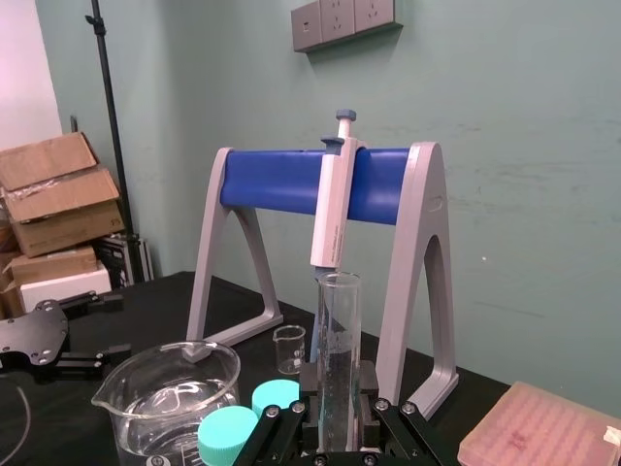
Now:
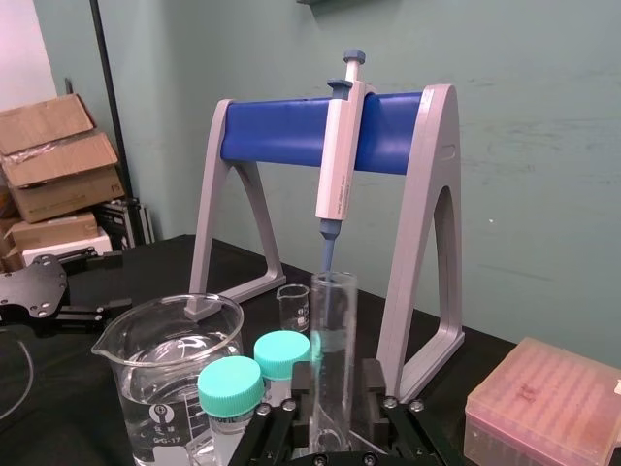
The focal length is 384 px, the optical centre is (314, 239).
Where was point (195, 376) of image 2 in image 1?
[192, 424]
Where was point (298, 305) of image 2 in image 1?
[294, 346]
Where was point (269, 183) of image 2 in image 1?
[267, 220]
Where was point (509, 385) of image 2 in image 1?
[501, 432]
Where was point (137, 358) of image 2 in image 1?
[135, 406]
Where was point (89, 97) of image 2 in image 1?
[93, 134]
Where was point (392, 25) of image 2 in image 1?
[384, 73]
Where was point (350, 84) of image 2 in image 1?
[342, 141]
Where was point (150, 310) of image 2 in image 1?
[150, 357]
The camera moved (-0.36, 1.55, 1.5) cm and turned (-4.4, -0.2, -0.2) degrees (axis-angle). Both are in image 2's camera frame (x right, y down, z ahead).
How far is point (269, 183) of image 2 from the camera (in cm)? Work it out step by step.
Same point in image 1: (267, 220)
Lens distortion: small
With the camera's turn undone = (267, 220) rotated by (4.4, 0.2, 0.2) degrees = (268, 190)
Disparity in y = 190 - 183 = 7 px, too small to triangulate
Depth by eye: about 107.6 cm
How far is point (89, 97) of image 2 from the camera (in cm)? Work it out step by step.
Same point in image 1: (93, 134)
Lens distortion: small
With the camera's turn undone = (93, 134) rotated by (4.4, 0.2, 0.2) degrees = (90, 101)
Disparity in y = 101 - 97 = 4 px, too small to triangulate
Depth by eye: about 192.1 cm
